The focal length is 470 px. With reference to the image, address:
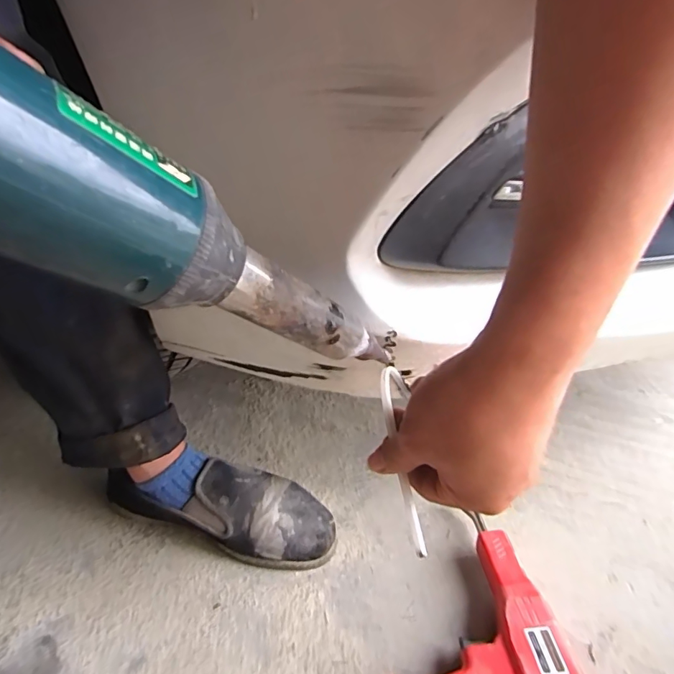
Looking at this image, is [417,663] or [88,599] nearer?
[417,663]

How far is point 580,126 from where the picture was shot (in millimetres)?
182

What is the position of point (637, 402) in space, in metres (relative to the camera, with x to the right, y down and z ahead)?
(0.455, 0.100, 0.711)

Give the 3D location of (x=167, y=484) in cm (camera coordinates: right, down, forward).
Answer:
(-17.0, 14.8, 45.9)

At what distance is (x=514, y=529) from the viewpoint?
0.501m

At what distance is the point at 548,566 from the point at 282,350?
34.5cm

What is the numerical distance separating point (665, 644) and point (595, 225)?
42.1 centimetres

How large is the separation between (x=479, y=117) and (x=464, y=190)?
40 mm

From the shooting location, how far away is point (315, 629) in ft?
1.341

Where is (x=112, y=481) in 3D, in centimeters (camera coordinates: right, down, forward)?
(-24.8, 16.0, 50.8)

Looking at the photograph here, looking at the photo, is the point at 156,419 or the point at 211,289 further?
the point at 156,419

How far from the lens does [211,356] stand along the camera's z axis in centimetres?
42.1

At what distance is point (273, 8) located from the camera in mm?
276

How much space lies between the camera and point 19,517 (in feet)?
1.720

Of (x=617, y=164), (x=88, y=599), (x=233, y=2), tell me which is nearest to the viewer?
(x=617, y=164)

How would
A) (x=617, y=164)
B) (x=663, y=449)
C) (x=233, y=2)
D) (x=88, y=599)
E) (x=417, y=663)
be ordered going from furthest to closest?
(x=663, y=449) → (x=88, y=599) → (x=417, y=663) → (x=233, y=2) → (x=617, y=164)

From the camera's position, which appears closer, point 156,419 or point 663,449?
point 156,419

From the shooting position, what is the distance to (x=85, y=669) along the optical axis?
1.245 feet

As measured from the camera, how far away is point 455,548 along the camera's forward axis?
0.480 meters

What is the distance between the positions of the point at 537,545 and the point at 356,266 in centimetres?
36.3

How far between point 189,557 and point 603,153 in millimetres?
490

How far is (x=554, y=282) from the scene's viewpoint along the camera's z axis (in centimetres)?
18.5

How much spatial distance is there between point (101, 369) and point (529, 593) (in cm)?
42.2
